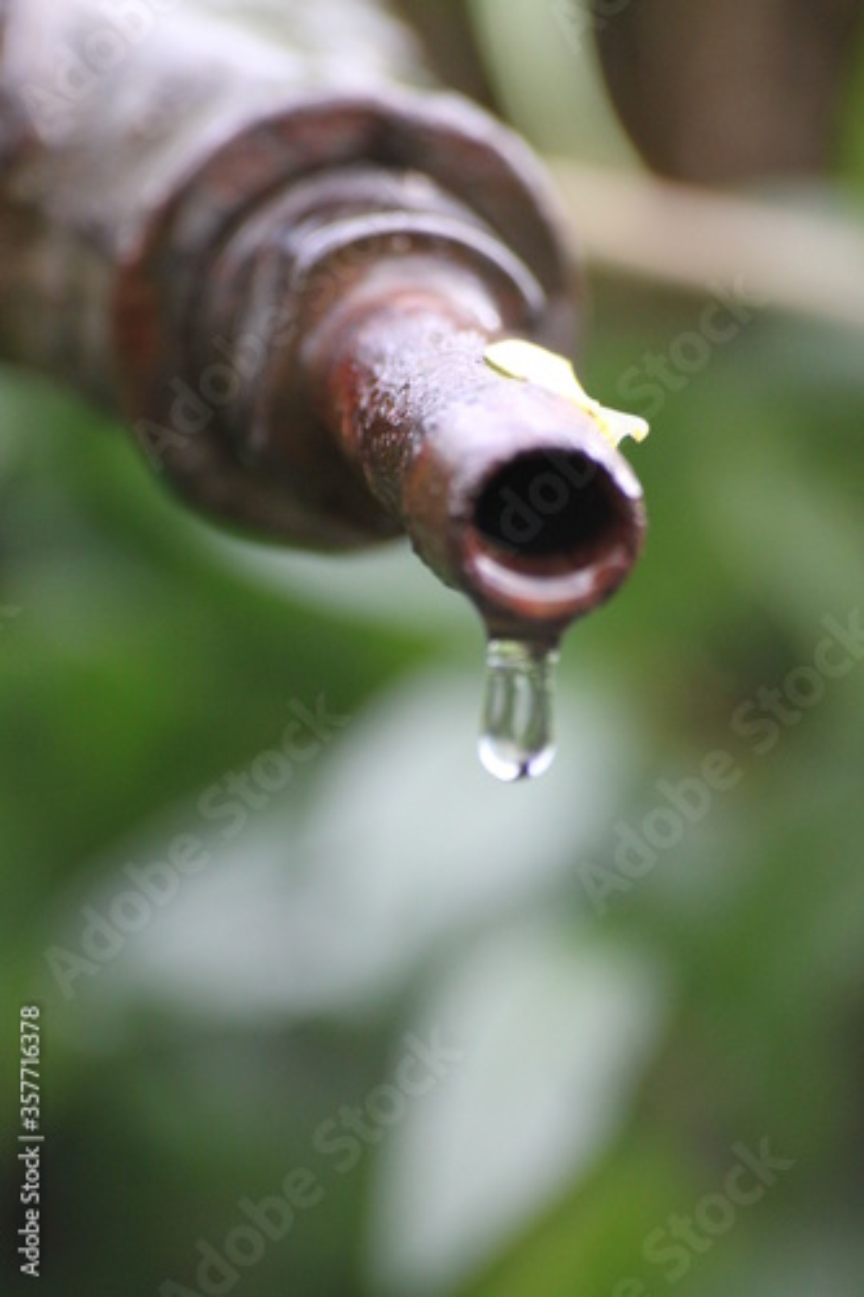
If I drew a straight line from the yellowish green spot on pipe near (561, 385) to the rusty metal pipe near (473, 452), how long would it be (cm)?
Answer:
1.3 centimeters.
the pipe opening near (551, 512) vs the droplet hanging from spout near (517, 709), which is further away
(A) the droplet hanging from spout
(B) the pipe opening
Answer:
A
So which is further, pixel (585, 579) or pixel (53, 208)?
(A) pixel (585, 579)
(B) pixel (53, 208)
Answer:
B
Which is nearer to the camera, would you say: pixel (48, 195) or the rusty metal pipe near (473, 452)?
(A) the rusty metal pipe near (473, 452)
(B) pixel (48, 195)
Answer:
A
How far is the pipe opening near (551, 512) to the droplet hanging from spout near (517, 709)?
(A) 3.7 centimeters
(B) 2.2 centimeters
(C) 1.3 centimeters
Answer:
A
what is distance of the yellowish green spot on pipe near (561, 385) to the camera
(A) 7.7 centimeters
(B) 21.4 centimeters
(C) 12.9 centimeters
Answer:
B
